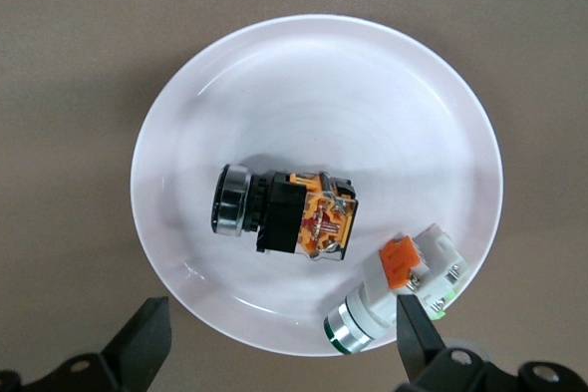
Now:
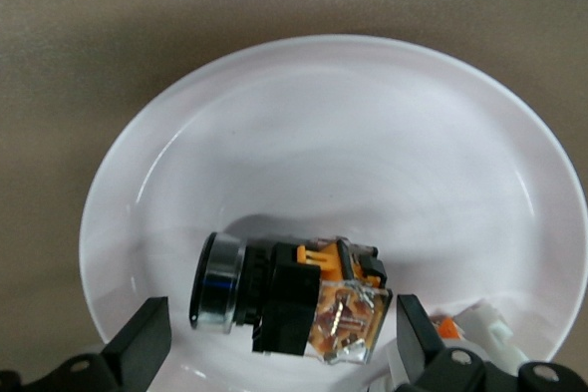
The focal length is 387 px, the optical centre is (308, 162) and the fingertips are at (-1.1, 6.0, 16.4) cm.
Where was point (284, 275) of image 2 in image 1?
[280, 189]
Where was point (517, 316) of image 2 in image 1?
[458, 232]
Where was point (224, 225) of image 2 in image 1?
[236, 162]
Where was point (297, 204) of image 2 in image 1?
[291, 146]
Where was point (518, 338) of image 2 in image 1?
[457, 247]
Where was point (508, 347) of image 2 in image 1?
[450, 252]
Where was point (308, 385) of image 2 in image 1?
[299, 301]
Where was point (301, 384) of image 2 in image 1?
[294, 300]
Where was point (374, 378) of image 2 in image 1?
[351, 288]
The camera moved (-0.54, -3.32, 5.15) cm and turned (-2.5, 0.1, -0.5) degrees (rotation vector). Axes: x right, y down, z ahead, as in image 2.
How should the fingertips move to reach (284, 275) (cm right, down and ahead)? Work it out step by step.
Same point in image 1: (280, 189)
Lens distortion: small
Corrected for the turn = (280, 189) rotated by (2.5, -0.1, 0.5) degrees = (279, 172)
Shift in y = 172 - 275 = -103 px
Pixels from centre = 172 - 162 = 10 px
Depth = (focal length * move down - pixels from centre * move ahead) / shift = (387 * (-3.32) - 10 * 5.15) / (-103) = (-1284.84 - 51.5) / (-103) = -1336.34 / (-103) = 13.0 cm
Right of the camera = (x - centre x) * depth / focal length = (284 - 308) * 13.0 / 387 = -0.8 cm
Down from the camera = (y - centre y) * depth / focal length = (275 - 162) * 13.0 / 387 = 3.8 cm
Offset = (right, down, depth) - fingertips = (-0.8, 3.8, 13.0) - (-1.1, 6.0, 16.4) = (0.3, -2.2, -3.4) cm
Would closing now pinch that exact spot? no
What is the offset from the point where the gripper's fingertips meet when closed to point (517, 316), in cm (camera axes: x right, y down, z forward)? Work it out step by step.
Same point in image 1: (458, 232)
Lens distortion: small
Corrected for the turn = (458, 232) rotated by (2.5, -0.1, 0.5) degrees = (456, 216)
Shift in y = 216 - 316 = -100 px
Pixels from centre = 216 - 162 = 54 px
Depth = (focal length * move down - pixels from centre * move ahead) / shift = (387 * (-3.32) - 54 * 5.15) / (-100) = (-1284.84 - 278.1) / (-100) = -1562.94 / (-100) = 15.6 cm
Right of the camera ~ 8.6 cm
Down from the camera ~ 6.3 cm
Offset = (right, down, depth) - fingertips = (8.6, 6.3, 15.6) - (-1.1, 6.0, 16.4) = (9.7, 0.3, -0.8) cm
Would closing now pinch that exact spot? no
